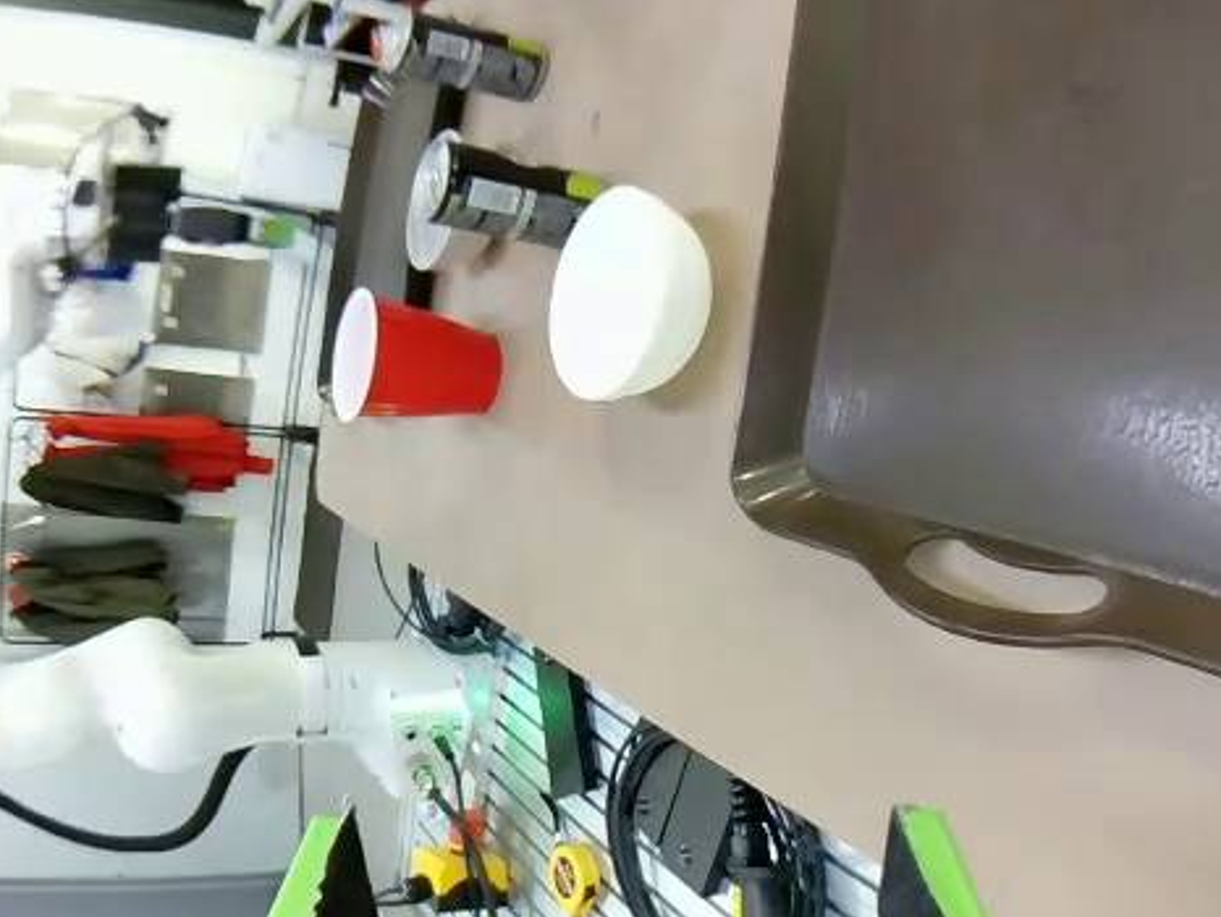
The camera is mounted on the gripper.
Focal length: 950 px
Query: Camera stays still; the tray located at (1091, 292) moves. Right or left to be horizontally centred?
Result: left
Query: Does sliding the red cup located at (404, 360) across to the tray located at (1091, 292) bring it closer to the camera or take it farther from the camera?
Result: closer
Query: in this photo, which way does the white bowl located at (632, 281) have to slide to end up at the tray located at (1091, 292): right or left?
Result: right
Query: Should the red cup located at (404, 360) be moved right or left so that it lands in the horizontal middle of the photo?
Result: right
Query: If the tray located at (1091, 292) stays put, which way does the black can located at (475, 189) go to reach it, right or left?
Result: right
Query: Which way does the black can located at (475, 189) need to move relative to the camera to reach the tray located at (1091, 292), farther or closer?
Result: closer
